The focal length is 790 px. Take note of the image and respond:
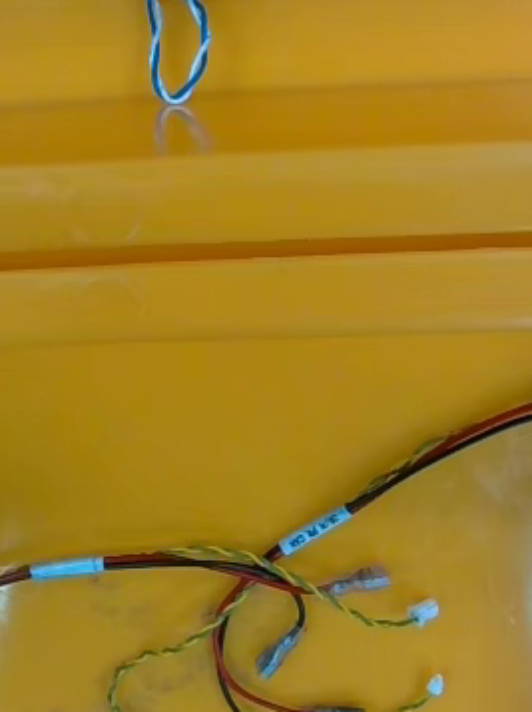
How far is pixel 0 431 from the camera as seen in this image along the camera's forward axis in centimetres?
21.8

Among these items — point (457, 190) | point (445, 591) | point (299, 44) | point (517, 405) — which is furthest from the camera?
point (445, 591)

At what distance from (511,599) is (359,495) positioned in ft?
0.200

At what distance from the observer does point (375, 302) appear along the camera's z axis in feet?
0.468

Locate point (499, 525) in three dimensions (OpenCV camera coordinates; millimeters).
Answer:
(67, 49, 237)

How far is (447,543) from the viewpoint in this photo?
9.38 inches

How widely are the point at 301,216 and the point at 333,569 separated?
0.137m

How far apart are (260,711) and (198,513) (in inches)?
3.20

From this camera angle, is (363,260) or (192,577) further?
(192,577)

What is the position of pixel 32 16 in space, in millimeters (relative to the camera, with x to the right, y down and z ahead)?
(-53, -78, 177)

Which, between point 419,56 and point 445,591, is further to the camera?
point 445,591

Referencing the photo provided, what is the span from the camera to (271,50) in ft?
0.601

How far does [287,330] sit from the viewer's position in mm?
144

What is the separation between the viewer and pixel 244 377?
0.704ft

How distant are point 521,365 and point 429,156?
99mm

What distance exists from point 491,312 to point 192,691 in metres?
0.177

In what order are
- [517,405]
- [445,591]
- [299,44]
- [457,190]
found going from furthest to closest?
1. [445,591]
2. [517,405]
3. [299,44]
4. [457,190]

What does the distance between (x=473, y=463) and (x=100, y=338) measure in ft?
0.418

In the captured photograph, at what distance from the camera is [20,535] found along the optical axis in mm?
232

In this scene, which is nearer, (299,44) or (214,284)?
(214,284)

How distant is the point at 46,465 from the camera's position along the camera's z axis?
0.731 feet

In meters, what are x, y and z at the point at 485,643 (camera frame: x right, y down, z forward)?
(0.068, 0.090, 0.254)

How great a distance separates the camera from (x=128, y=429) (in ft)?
0.720
